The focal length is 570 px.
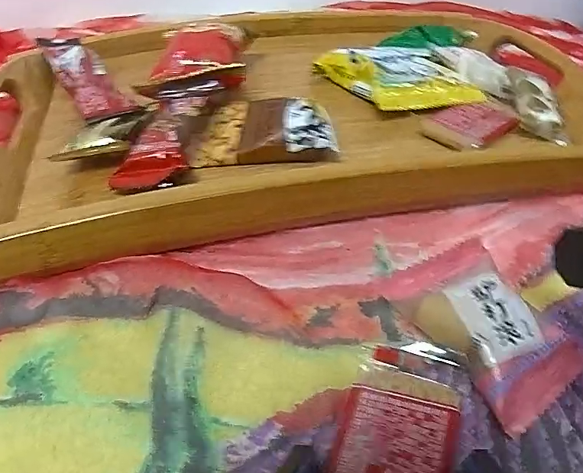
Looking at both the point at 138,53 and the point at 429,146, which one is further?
the point at 138,53

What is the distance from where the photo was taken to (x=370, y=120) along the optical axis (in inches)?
12.20

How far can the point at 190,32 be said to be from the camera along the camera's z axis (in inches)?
13.07

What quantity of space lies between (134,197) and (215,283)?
0.047 m

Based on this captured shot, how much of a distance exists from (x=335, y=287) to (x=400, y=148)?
0.332 ft

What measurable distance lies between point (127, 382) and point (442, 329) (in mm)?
108

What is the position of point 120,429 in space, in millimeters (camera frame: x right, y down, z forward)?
(-57, 60, 171)

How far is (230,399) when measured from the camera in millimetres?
180

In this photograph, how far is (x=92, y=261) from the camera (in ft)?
0.732

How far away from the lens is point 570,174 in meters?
0.261

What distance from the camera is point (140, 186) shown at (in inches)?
9.62

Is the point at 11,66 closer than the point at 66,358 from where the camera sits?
No

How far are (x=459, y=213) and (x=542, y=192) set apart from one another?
50 millimetres

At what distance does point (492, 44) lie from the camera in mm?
396

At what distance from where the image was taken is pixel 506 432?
164 mm

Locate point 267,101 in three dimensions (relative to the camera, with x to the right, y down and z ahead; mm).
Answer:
(-14, -70, 293)

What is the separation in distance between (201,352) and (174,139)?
0.356 feet

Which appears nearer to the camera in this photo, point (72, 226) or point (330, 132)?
point (72, 226)

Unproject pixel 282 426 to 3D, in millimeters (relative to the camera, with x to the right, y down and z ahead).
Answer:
(-4, 59, 172)

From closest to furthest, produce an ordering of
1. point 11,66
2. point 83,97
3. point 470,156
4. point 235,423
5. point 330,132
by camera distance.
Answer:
1. point 235,423
2. point 470,156
3. point 330,132
4. point 83,97
5. point 11,66

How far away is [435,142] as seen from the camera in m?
0.292

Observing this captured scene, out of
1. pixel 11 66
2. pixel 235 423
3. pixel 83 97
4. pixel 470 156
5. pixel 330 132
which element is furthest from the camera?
pixel 11 66

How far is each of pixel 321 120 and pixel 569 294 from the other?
14.2cm
